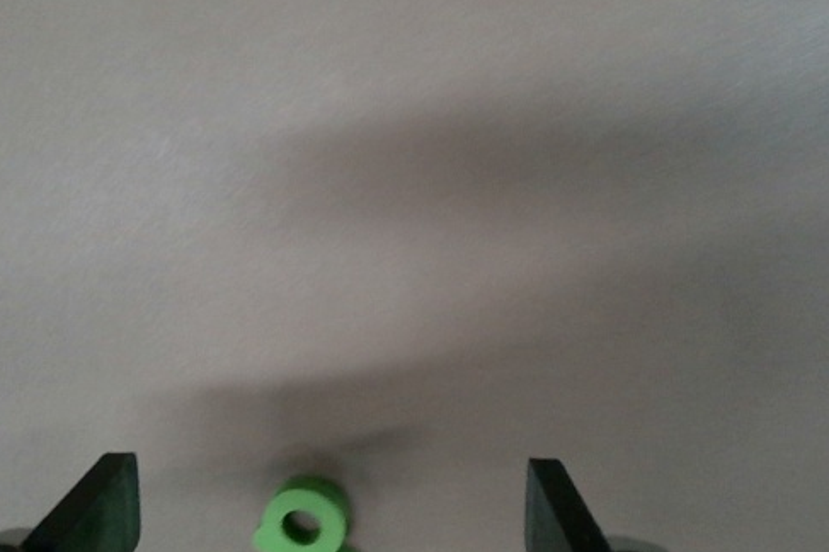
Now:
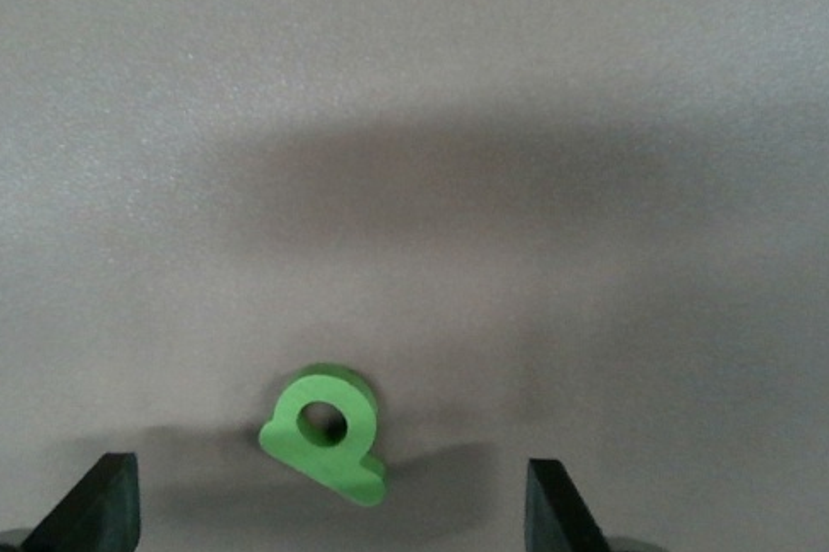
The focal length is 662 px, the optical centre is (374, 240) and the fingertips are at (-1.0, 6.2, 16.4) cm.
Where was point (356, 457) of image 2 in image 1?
out of view
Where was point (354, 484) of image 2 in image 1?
out of view
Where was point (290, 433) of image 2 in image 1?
[274, 535]
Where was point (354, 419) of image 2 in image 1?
[327, 522]
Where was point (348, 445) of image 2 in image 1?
[322, 543]
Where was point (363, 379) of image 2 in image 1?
[335, 486]
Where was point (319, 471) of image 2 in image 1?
out of view
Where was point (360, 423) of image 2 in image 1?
[332, 524]
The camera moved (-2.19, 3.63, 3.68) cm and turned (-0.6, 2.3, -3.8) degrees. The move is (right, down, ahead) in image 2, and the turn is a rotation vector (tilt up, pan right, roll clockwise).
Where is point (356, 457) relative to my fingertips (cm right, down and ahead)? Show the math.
Same point in image 1: out of view, so can't triangulate
Depth by eye ≈ 15.2 cm
Right of the camera = (x − centre x) × depth / focal length = (356 − 374) × 15.2 / 662 = -0.4 cm
Down from the camera = (y − centre y) × depth / focal length = (457 − 240) × 15.2 / 662 = 5.0 cm
From the fingertips = (right, down, depth) − fingertips = (-0.4, 5.0, 15.2) − (-1.0, 6.2, 16.4) = (0.6, -1.2, -1.2) cm
Between the fingers? maybe
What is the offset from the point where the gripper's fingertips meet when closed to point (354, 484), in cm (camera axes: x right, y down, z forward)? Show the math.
Same point in image 1: out of view, so can't triangulate
Depth by eye ≈ 15.3 cm
Right of the camera = (x − centre x) × depth / focal length = (354 − 374) × 15.3 / 662 = -0.5 cm
Down from the camera = (y − centre y) × depth / focal length = (484 − 240) × 15.3 / 662 = 5.6 cm
From the fingertips = (right, down, depth) − fingertips = (-0.5, 5.6, 15.3) − (-1.0, 6.2, 16.4) = (0.5, -0.6, -1.1) cm
Between the fingers? yes
